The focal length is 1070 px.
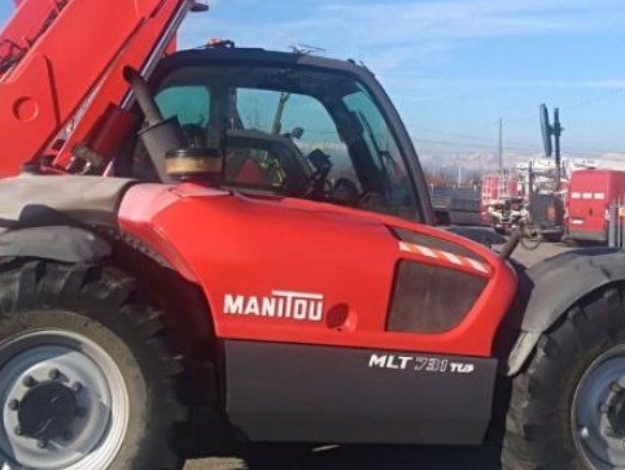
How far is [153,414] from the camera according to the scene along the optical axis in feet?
14.4

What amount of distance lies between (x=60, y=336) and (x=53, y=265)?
0.30m

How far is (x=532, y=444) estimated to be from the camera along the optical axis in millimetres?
4723

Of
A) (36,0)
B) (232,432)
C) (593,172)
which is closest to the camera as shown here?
(232,432)

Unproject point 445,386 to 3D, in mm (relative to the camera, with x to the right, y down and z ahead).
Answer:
(569, 644, 4698)

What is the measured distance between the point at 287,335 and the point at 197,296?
1.38ft

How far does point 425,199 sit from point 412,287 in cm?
83

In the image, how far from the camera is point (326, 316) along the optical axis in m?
4.54

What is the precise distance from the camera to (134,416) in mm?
4421

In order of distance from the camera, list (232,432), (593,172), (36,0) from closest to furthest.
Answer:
(232,432), (36,0), (593,172)

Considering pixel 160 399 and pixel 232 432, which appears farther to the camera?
pixel 232 432

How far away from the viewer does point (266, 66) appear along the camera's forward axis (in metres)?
5.48

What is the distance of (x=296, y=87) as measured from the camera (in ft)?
18.0

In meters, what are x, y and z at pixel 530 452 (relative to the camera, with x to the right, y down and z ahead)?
(0.94, 0.93, 4.73)

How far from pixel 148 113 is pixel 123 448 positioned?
160 cm

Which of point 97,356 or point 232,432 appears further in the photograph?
point 232,432

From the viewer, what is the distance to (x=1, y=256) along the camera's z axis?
437cm

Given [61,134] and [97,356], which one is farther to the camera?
[61,134]

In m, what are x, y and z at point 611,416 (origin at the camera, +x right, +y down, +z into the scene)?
(1.33, 0.80, 4.91)

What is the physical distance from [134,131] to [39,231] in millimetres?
1175

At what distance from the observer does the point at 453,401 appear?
4.72m

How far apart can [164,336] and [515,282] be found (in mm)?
1612

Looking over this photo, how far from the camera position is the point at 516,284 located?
492 cm
